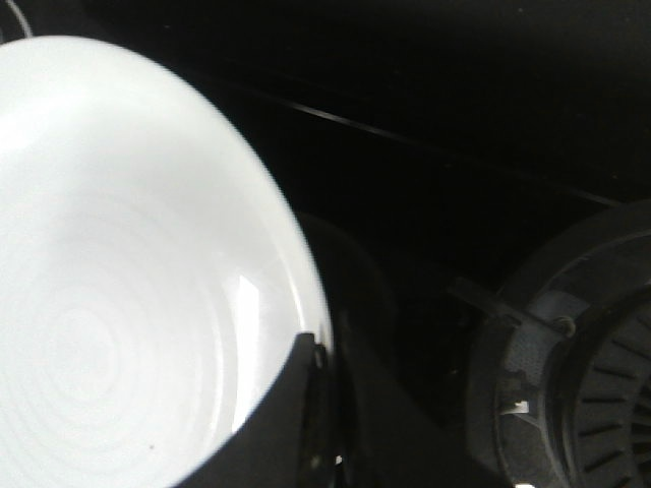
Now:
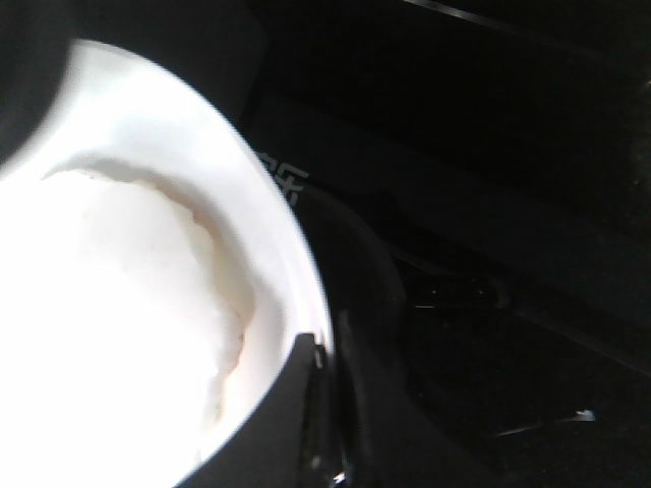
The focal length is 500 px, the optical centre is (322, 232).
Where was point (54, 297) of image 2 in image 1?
out of view
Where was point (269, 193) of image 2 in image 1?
moved
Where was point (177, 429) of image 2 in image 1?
out of view
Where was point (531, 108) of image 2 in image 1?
hidden
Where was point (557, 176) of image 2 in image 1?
hidden
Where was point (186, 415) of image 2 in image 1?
out of view
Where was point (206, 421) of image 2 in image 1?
out of view
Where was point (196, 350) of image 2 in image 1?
out of view
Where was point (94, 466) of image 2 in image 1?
out of view
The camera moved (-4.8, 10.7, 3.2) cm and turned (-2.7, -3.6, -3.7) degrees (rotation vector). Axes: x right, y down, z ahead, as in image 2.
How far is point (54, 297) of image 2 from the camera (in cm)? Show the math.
In image 1: out of view, so can't triangulate
Estimated depth: about 14.1 cm
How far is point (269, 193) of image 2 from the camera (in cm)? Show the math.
In image 1: it moved, so can't triangulate
Estimated depth: about 12.5 cm
